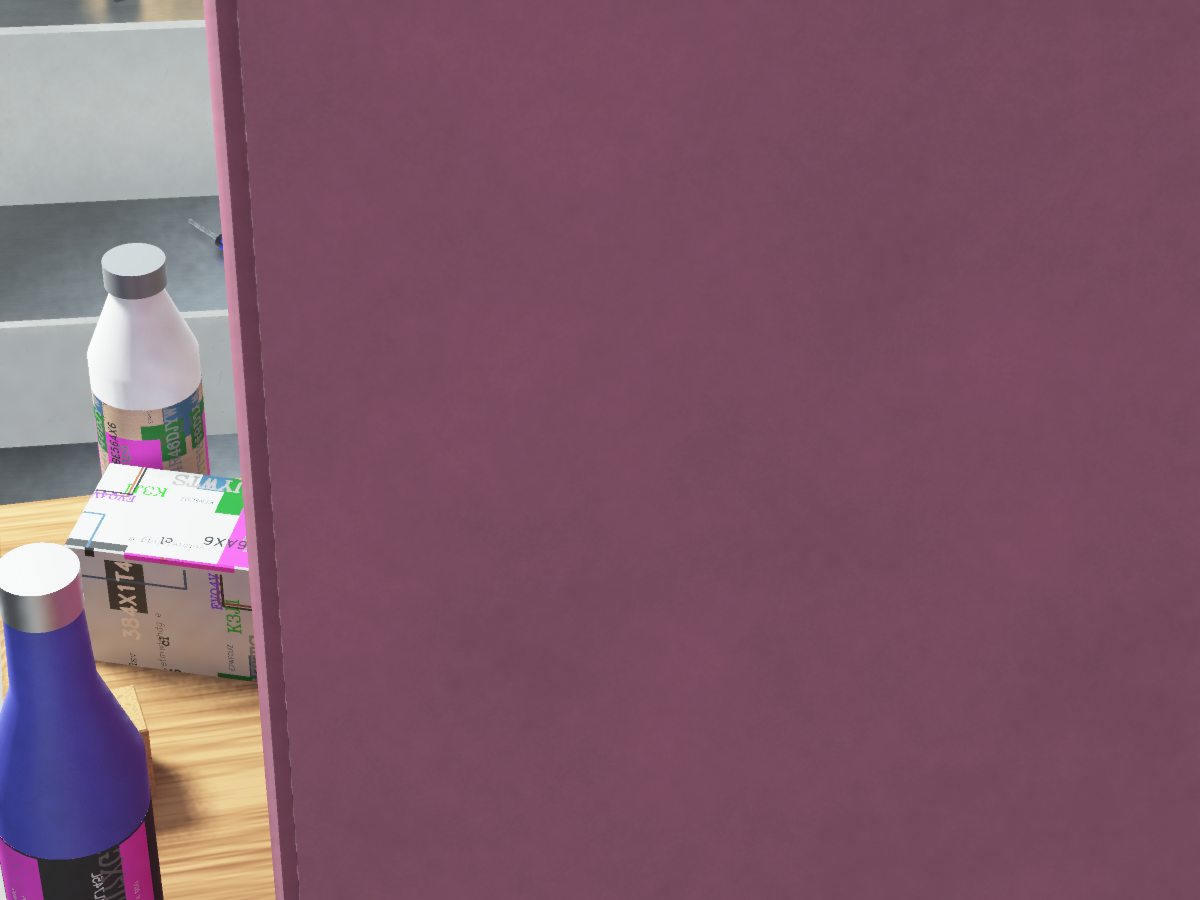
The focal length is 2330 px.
foreground pick, the bottle at pixel (145, 370) vs the spot at (638, 726): spot at (638, 726)
viewer distance to the spot at (478, 494) (cm): 45.9
the spot at (445, 665) depth (cm): 48.4
